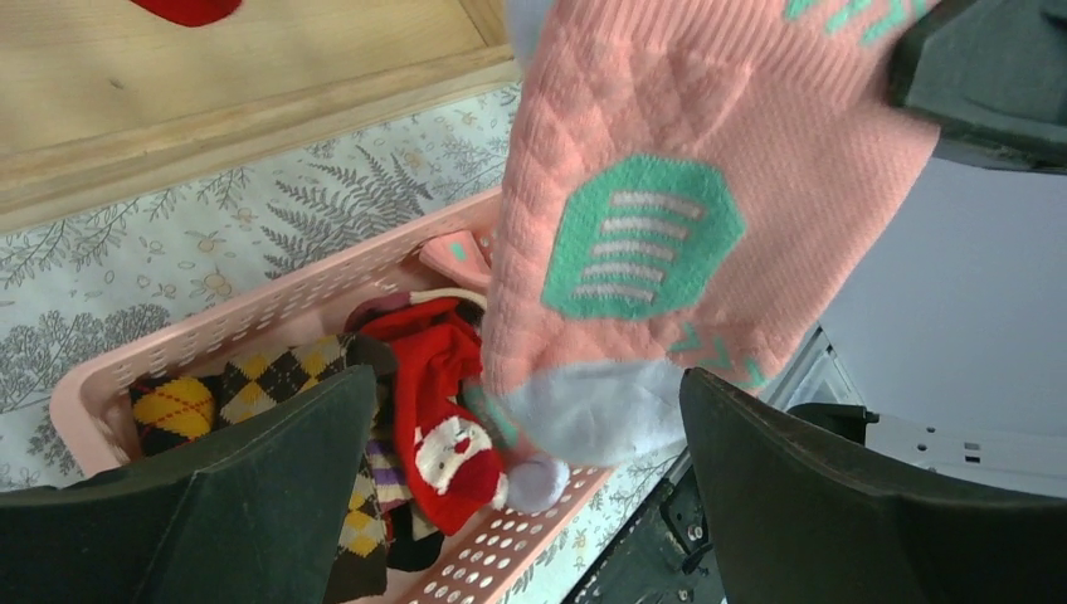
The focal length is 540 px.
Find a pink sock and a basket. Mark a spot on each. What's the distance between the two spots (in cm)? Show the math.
Pink sock: at (716, 160), depth ≈ 11.2 cm
Basket: at (91, 402), depth ≈ 23.4 cm
Gap in the image plane ≈ 24.3 cm
Depth gap = 23.4 - 11.2 = 12.2 cm
Total distance = √(gap in the image plane² + depth gap²) = √(24.3² + 12.2²) = 27.2 cm
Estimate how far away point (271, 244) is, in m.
0.365
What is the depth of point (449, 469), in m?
0.338
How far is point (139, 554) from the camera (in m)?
0.061
